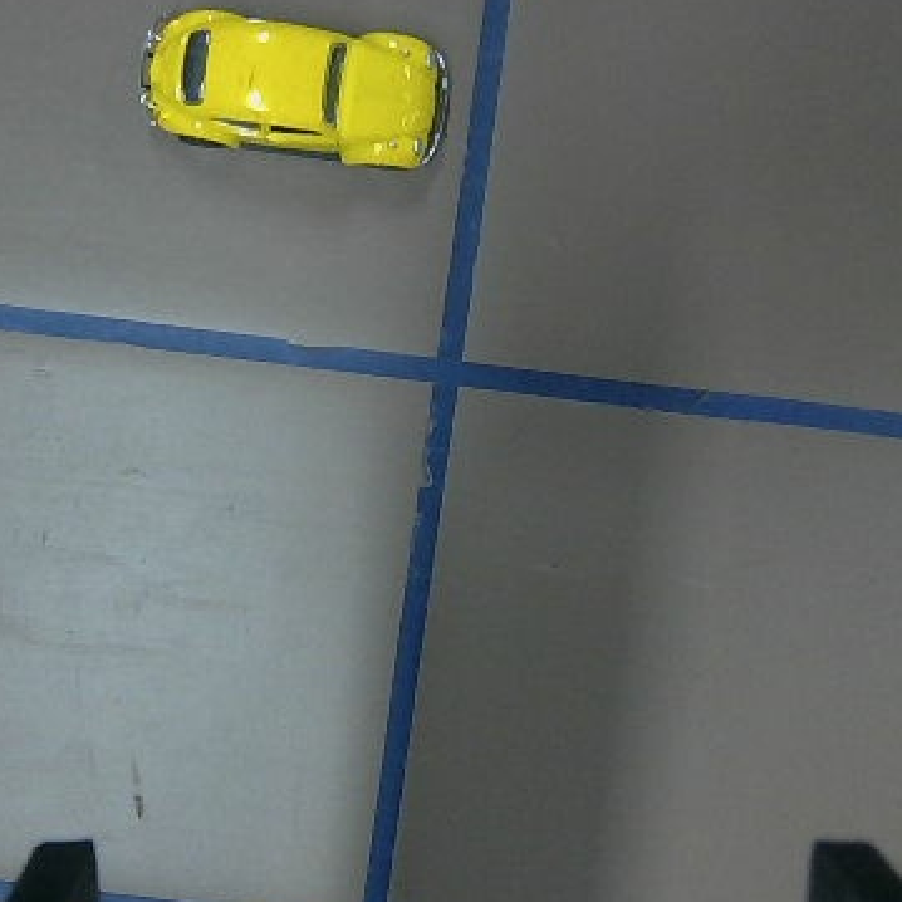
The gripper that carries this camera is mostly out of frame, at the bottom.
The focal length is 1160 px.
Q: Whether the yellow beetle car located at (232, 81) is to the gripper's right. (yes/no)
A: no
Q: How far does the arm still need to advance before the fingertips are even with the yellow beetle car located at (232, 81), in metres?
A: 0.275
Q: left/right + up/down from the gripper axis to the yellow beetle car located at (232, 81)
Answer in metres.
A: left 0.056, then up 0.162
